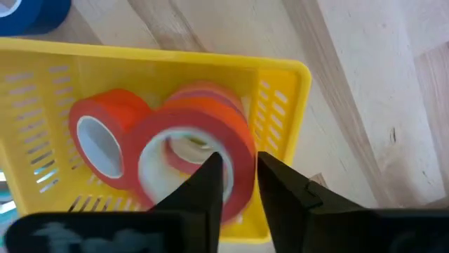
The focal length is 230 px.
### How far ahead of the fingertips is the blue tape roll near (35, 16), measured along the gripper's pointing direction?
3.4cm.

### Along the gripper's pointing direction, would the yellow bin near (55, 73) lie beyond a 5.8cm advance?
No.

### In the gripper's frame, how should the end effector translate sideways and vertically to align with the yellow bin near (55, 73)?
11.2cm to the left, 3.8cm up.

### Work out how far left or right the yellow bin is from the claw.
11.2cm to the left.

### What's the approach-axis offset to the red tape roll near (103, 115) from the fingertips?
2.6cm.

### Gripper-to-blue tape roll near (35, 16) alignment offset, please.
10.8cm to the left, 6.8cm up.

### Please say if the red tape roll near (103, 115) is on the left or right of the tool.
Left.

